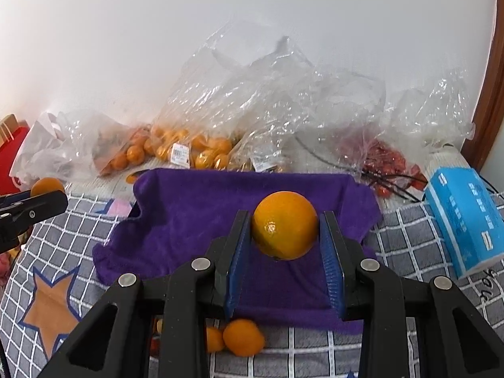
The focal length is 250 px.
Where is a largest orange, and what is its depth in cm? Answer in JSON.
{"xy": [286, 219], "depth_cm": 11.0}
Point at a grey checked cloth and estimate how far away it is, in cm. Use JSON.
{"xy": [301, 366], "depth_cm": 18.4}
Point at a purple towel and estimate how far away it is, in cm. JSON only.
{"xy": [183, 208], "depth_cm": 35.4}
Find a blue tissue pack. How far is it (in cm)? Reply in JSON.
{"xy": [473, 228], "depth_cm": 23.1}
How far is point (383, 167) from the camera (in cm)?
38.2
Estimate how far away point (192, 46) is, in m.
0.406
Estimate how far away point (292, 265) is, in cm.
27.9
